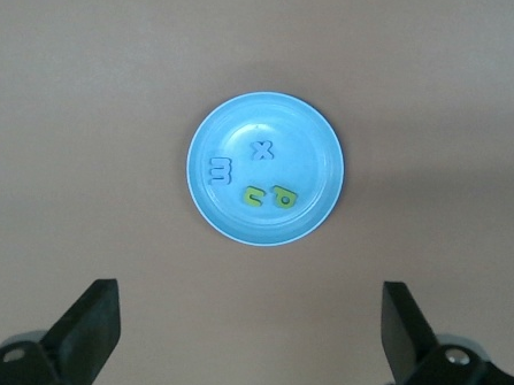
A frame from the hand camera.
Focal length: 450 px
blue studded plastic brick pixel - Not in view.
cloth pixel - Not in frame.
